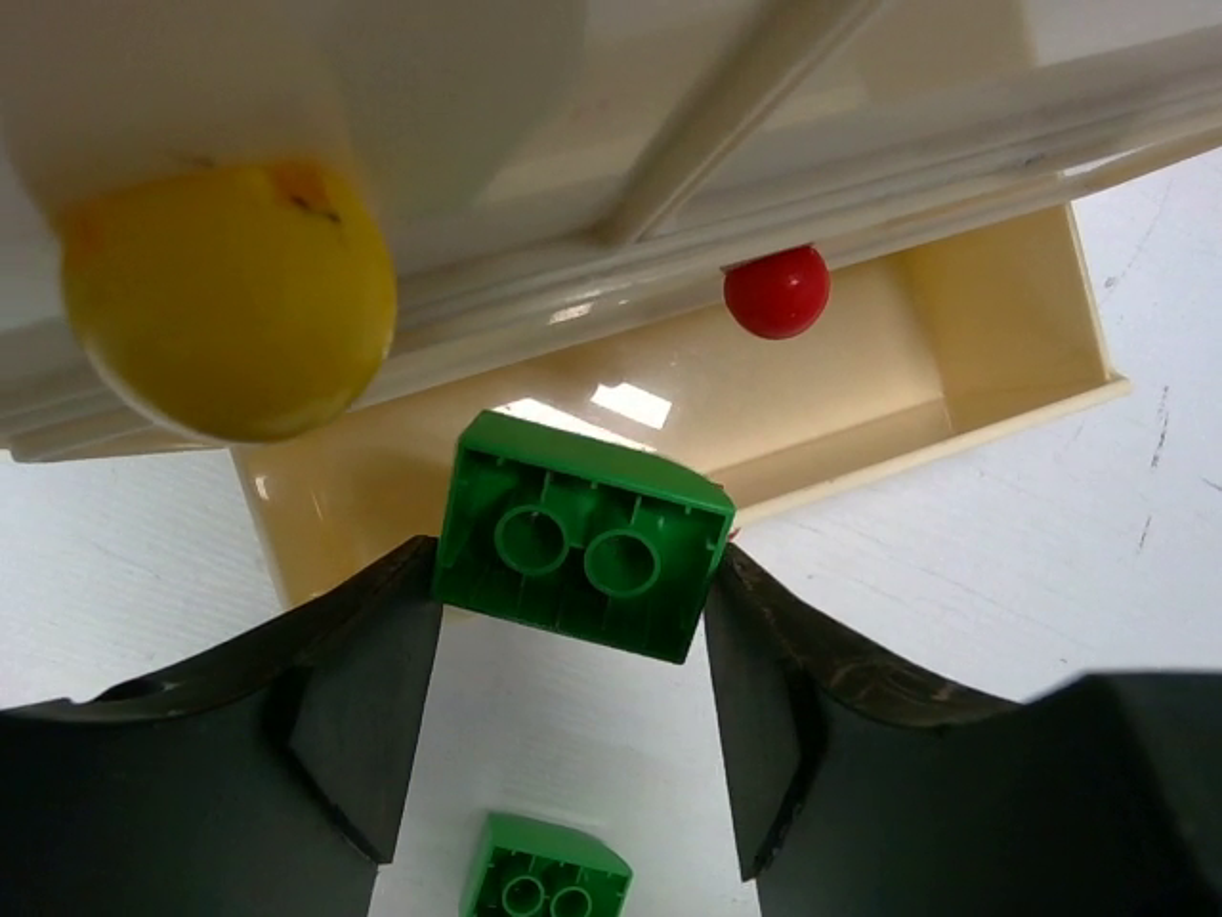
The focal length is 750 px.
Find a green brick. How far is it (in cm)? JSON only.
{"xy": [537, 868], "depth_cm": 23.7}
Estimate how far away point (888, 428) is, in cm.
27.0
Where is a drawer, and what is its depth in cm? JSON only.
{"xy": [957, 342], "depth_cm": 25.9}
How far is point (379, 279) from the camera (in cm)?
4.7
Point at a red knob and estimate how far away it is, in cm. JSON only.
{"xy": [778, 295], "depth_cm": 13.5}
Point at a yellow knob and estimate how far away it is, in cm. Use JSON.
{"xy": [231, 291], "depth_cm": 4.3}
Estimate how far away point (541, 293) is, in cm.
8.9
